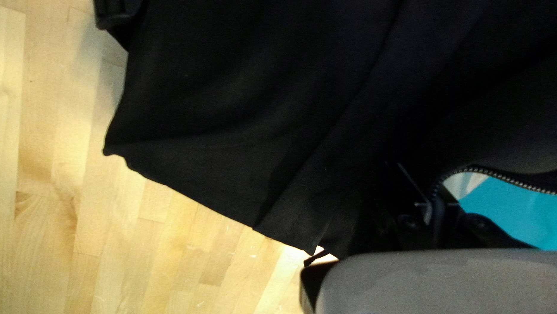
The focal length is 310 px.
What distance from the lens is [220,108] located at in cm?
21.2

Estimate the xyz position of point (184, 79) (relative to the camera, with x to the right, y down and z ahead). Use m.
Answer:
(-0.063, -0.052, 0.211)

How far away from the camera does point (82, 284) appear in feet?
1.188

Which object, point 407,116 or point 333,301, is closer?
point 333,301

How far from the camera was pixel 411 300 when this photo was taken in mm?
68

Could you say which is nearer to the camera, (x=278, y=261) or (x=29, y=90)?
(x=29, y=90)

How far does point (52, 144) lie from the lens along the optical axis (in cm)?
29.2

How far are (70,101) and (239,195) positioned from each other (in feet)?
0.591

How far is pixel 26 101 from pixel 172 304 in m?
0.279

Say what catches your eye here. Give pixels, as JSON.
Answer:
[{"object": "zipper", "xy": [517, 182]}]

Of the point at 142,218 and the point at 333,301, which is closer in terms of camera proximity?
the point at 333,301

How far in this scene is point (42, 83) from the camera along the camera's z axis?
269mm

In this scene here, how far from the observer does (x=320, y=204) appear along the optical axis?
219mm

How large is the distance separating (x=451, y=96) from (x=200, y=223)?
0.908 ft

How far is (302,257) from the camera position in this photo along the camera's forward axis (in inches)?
15.35

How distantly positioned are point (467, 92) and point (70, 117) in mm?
312

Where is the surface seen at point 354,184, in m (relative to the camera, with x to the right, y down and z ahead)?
(0.050, 0.018, 0.206)

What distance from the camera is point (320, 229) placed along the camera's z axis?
0.222 meters
